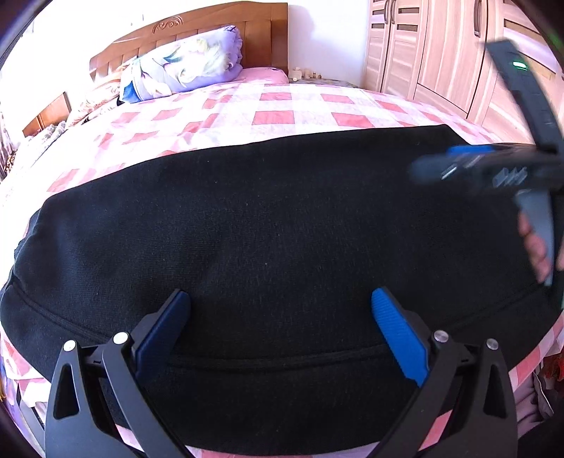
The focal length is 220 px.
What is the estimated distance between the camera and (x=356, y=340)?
90 mm

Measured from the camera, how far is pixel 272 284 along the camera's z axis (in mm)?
110

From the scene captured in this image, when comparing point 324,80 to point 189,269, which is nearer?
point 189,269

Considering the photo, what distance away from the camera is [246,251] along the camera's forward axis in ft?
0.40

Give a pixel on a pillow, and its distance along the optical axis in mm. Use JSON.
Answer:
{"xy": [183, 67], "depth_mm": 747}

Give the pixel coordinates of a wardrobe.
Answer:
(437, 53)

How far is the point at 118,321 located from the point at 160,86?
1.19 m

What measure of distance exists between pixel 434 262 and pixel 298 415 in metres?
0.12

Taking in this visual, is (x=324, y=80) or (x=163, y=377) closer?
(x=163, y=377)

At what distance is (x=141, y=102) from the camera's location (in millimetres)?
838

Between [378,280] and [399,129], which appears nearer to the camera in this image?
[378,280]

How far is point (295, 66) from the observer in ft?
4.31

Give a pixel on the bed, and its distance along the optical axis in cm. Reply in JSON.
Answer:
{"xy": [275, 116], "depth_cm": 27.1}

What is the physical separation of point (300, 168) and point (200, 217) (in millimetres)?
84

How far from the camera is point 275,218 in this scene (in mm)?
137

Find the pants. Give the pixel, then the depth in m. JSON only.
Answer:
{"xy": [282, 225], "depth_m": 0.133}

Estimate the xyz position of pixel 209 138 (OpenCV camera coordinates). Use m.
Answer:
(-0.086, -0.112, 0.234)

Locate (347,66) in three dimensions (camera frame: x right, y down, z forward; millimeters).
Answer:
(520, -1307, 1290)

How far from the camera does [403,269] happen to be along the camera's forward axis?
0.11 meters

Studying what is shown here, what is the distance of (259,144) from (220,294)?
127mm

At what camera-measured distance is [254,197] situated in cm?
14.8

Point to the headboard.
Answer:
[197, 26]
